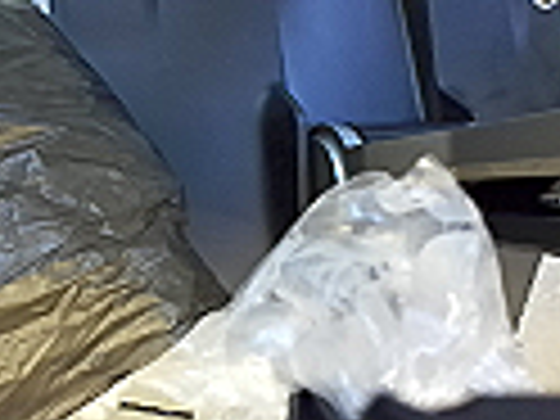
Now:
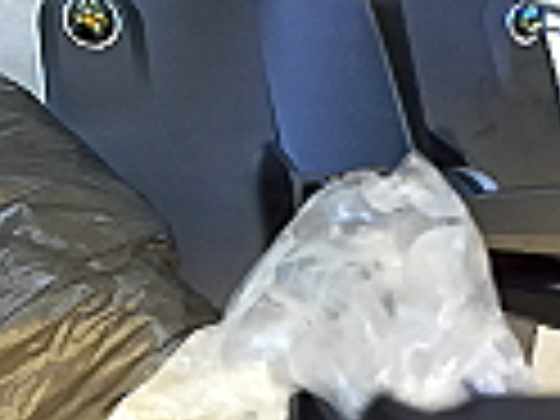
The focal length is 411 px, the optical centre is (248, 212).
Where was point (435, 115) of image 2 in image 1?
[447, 74]
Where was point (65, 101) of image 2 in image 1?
[70, 14]
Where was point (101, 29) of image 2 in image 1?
out of view
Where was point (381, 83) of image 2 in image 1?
[395, 36]
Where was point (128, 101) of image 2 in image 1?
[135, 26]
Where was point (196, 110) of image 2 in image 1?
[204, 43]
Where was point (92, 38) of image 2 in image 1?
out of view
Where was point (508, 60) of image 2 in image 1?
[525, 24]
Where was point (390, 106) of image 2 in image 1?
[401, 61]
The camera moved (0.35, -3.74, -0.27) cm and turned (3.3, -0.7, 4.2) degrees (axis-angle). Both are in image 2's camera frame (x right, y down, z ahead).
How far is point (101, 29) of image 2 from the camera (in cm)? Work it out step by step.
Match in image 1: out of view, so can't triangulate
Depth ≈ 40.9 cm
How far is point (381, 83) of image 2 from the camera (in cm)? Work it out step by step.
Match in image 1: (395, 36)
Lens distortion: small
With the camera's turn undone = (395, 36) rotated by (-3.3, 0.7, -4.2) degrees = (385, 53)
Disparity in y = 53 − 83 = -30 px
Pixels from centre = 53 − 212 = -159 px
Depth = (focal length × move down − pixels from centre × move ahead) / disparity = (411 × (-3.74) − (-159) × (-0.27)) / (-30) = (-1537.14 − 42.93) / (-30) = -1580.07 / (-30) = 52.7 cm
